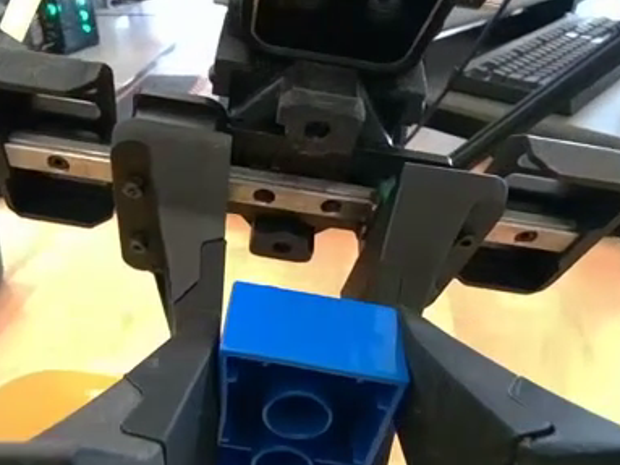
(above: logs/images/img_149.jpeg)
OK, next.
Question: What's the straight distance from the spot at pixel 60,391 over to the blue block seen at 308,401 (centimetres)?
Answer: ~24.8 centimeters

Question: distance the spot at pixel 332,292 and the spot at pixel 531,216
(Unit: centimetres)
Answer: ~32.9 centimeters

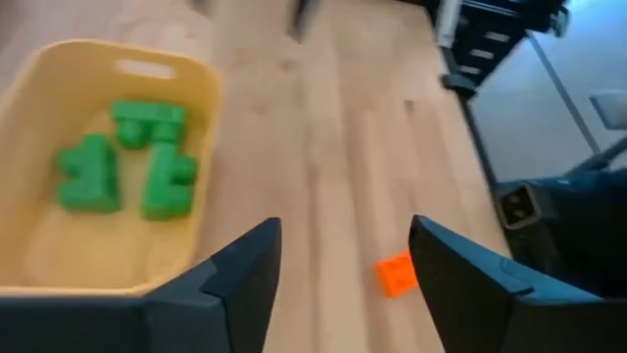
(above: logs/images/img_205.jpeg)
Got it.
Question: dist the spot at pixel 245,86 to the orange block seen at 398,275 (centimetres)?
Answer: ~27.9 centimeters

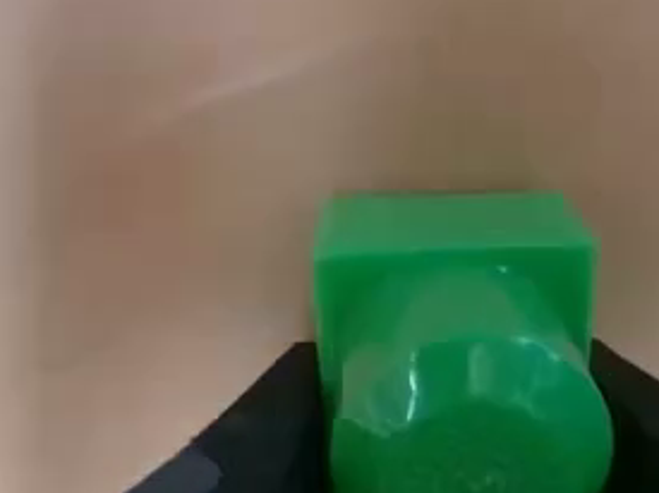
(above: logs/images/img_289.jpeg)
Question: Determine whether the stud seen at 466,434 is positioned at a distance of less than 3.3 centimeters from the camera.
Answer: no

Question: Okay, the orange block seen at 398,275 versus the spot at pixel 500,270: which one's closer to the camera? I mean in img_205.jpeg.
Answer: the spot at pixel 500,270

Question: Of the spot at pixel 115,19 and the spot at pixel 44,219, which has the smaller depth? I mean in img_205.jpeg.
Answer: the spot at pixel 44,219

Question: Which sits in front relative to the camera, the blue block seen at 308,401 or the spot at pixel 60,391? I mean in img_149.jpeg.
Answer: the blue block seen at 308,401

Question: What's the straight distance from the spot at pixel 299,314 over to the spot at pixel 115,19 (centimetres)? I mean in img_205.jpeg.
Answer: ~41.4 centimeters

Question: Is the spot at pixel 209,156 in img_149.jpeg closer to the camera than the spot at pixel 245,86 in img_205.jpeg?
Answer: yes

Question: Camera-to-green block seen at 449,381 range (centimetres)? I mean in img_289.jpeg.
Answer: ~7.0 centimeters

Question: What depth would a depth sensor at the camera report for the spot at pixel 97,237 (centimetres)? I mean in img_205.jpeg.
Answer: ~26.7 centimeters

